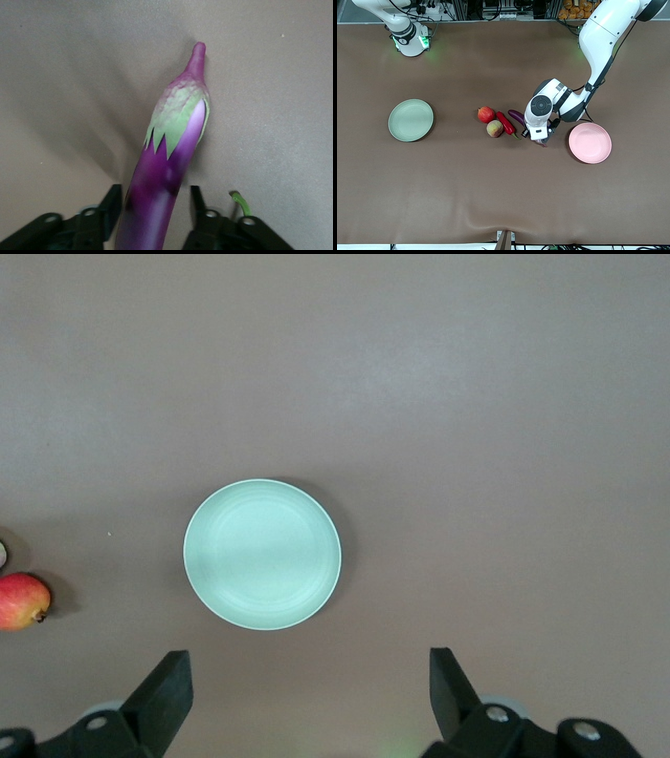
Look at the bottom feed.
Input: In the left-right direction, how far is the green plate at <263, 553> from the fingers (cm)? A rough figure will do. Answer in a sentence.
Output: In the left-right direction, the green plate at <263, 553> is displaced from the claw by 9 centimetres left.
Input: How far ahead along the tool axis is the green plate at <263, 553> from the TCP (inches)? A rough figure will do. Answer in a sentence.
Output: Depth-wise, along the approach, the green plate at <263, 553> lies in front of the fingers by 17 inches.
